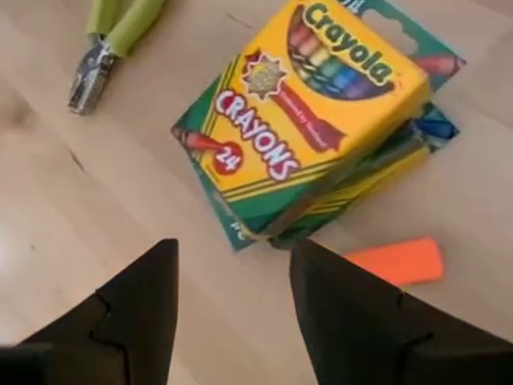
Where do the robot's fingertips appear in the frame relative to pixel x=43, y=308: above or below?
above
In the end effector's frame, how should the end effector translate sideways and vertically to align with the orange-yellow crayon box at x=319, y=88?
4.2 cm right and 2.9 cm up
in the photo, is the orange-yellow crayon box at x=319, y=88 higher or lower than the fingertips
higher
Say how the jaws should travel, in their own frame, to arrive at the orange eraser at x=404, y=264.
9.7 cm right, 6.2 cm down and 9.9 cm forward
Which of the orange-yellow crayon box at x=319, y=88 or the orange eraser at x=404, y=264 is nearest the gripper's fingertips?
orange-yellow crayon box
